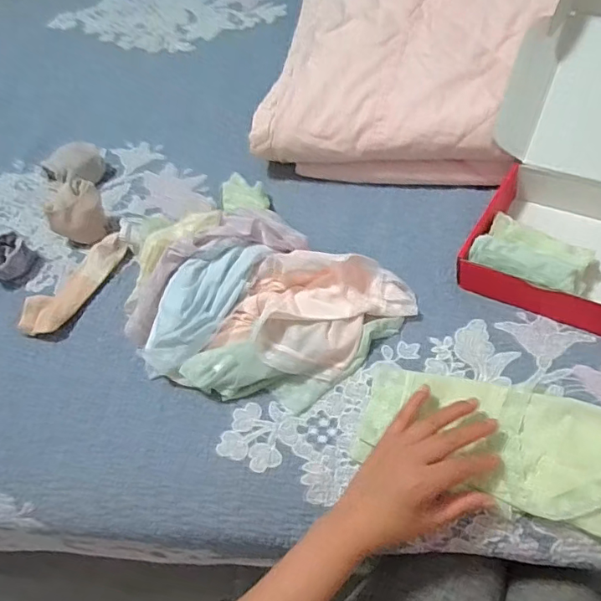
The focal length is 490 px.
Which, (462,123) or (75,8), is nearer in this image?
(462,123)

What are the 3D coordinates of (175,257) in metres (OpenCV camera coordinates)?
(-0.124, -0.040, 0.523)

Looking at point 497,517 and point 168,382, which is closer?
point 497,517

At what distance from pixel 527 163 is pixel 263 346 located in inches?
14.00

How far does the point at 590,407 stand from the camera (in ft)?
1.329

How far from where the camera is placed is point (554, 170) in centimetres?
53.7

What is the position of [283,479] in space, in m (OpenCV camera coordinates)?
(-0.015, 0.166, 0.445)

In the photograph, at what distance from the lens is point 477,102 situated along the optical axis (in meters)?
0.553

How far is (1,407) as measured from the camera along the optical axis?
0.515 meters

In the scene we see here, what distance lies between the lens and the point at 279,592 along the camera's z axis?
0.355 meters

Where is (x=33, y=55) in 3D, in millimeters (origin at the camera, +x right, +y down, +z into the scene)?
(-391, -357, 826)

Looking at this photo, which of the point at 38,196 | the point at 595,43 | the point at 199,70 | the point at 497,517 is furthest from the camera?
the point at 199,70

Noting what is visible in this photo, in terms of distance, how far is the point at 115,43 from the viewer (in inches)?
33.33

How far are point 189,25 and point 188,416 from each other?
2.171 ft

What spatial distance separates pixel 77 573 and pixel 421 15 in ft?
3.352

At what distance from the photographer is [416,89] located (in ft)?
1.897

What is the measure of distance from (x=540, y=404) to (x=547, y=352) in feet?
0.205

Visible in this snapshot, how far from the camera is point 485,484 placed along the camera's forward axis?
392 millimetres

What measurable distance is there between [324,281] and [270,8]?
1.889ft

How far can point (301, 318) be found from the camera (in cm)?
49.0

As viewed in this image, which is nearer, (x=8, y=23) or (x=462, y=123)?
(x=462, y=123)

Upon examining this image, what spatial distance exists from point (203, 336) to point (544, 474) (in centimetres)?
33.7

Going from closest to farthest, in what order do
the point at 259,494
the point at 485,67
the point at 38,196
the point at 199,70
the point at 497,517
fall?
the point at 497,517, the point at 259,494, the point at 485,67, the point at 38,196, the point at 199,70
